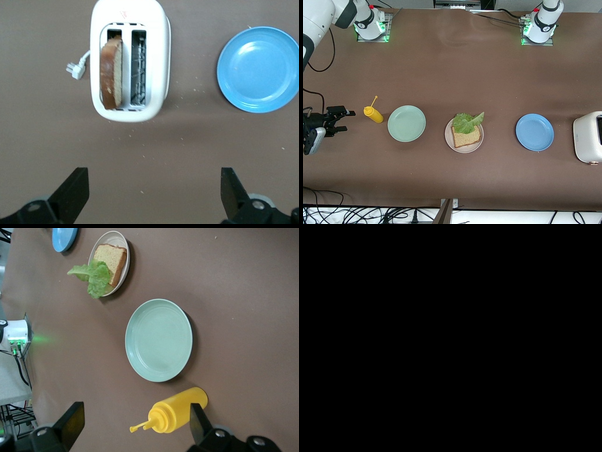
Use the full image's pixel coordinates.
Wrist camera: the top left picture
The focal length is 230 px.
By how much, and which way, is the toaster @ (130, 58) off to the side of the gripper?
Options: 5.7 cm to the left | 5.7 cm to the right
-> 5.7 cm to the left
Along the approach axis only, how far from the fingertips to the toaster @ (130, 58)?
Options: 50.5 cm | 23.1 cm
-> 23.1 cm
